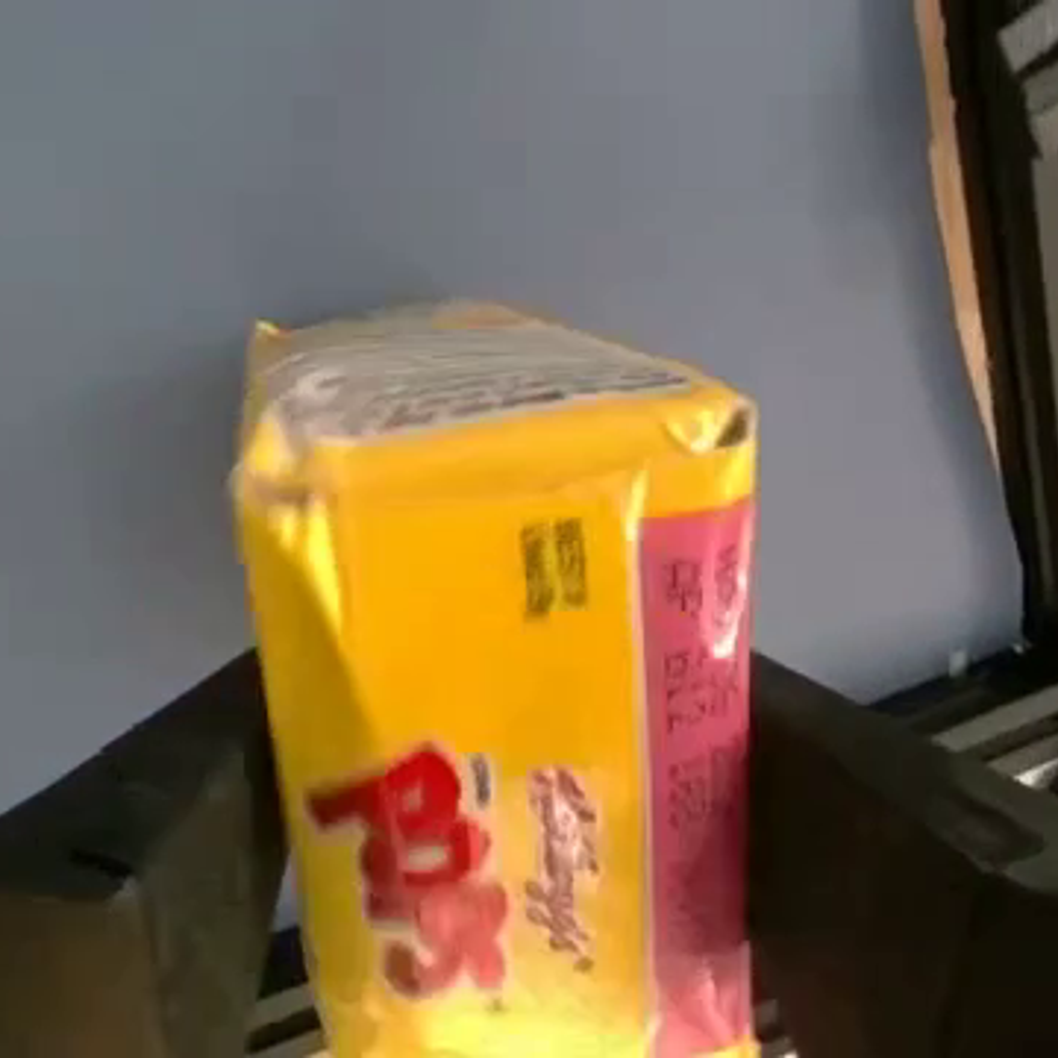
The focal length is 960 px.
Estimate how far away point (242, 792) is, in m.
0.079
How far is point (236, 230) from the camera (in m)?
0.183
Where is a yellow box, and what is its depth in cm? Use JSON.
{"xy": [492, 706], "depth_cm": 7.4}
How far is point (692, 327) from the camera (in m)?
0.202
